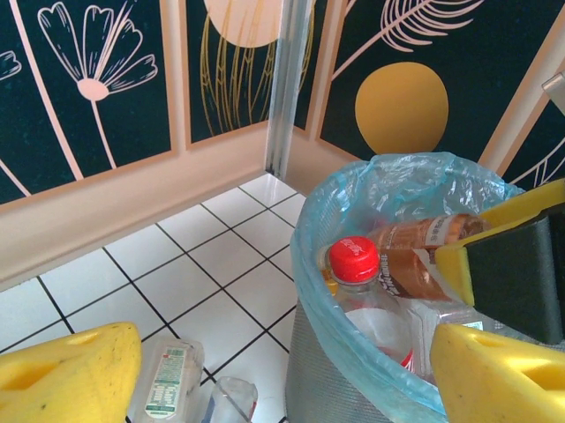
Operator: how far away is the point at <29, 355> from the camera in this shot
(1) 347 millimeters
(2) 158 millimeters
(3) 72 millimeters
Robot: (3)
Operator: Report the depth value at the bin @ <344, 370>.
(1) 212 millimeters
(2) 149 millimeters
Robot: (1)
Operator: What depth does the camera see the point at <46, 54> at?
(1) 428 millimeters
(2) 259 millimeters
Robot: (1)
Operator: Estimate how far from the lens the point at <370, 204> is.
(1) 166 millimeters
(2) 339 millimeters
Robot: (2)
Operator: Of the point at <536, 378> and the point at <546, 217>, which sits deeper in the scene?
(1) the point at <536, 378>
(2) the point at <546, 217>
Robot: (2)
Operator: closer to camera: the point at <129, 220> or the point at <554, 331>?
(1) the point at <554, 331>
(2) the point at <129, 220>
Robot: (1)
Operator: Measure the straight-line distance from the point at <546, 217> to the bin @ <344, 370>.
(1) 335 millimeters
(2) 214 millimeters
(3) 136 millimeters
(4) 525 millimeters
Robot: (3)
